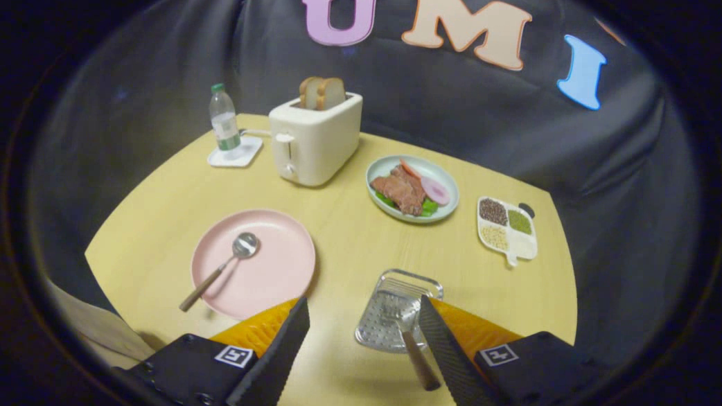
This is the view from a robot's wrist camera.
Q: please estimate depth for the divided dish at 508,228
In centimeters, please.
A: around 40.6 centimeters
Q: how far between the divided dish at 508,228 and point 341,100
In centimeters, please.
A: around 48.3 centimeters
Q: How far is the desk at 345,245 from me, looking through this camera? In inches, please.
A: around 14.9 inches
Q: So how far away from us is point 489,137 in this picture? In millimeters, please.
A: around 610 millimeters
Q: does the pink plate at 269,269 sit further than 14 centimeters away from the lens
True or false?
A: true
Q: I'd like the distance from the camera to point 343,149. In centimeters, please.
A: around 48.8 centimeters
